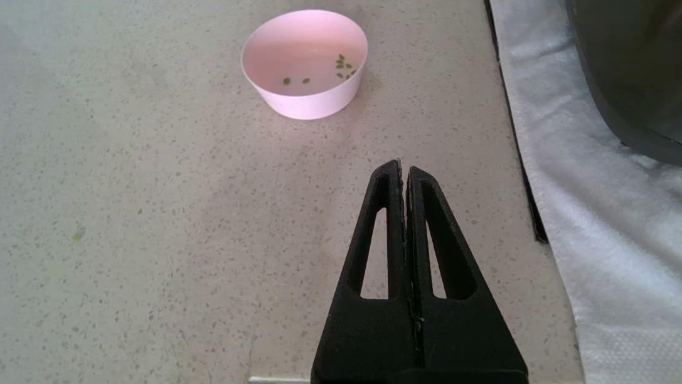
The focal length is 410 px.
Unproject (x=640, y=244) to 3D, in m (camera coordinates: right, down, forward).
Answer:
(0.221, 0.039, 0.292)

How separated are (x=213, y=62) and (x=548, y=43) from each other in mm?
341

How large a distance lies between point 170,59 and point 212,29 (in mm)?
59

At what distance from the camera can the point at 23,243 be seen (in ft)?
1.104

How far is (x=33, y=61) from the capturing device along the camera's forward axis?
450 mm

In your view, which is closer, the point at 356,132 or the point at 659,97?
the point at 659,97

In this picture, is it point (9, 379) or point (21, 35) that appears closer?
point (9, 379)

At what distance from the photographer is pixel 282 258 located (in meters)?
0.313

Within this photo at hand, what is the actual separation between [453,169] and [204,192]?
0.211 m

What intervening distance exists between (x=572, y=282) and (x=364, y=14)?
0.351 m

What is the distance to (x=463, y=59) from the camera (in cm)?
41.8

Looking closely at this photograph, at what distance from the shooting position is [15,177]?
372 millimetres

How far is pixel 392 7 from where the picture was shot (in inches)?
18.50

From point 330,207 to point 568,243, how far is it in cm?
18.4

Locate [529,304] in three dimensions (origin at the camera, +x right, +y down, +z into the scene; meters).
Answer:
(0.133, 0.079, 0.283)

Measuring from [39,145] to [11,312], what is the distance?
15.8 centimetres

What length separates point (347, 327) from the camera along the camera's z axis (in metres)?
0.081

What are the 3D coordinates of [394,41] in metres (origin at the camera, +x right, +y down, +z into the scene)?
(0.057, -0.161, 0.439)

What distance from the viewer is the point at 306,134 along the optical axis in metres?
0.376

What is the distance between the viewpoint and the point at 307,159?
361 millimetres
